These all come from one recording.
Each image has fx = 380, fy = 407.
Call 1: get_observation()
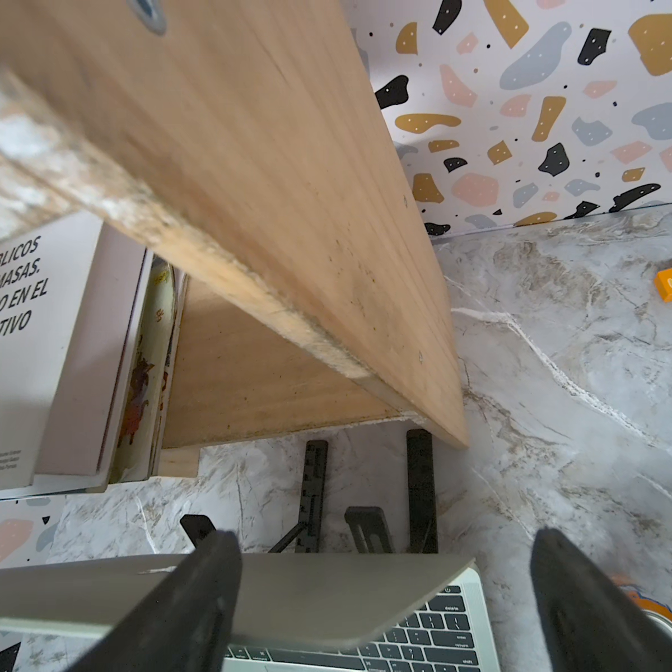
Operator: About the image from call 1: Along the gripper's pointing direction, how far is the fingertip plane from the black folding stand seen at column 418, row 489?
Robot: 9.5 inches.
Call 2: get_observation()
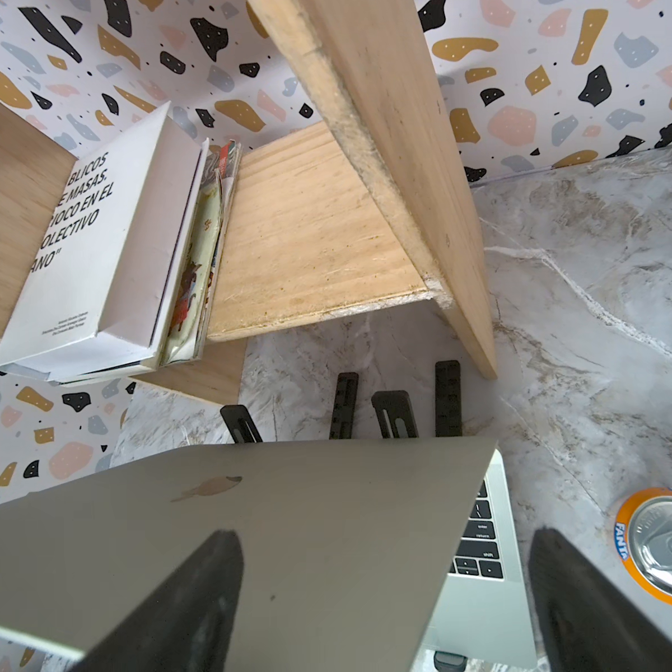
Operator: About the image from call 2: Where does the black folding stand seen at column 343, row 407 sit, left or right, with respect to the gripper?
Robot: Left.
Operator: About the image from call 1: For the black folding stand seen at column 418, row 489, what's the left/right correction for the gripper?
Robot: Right 1.2 inches.
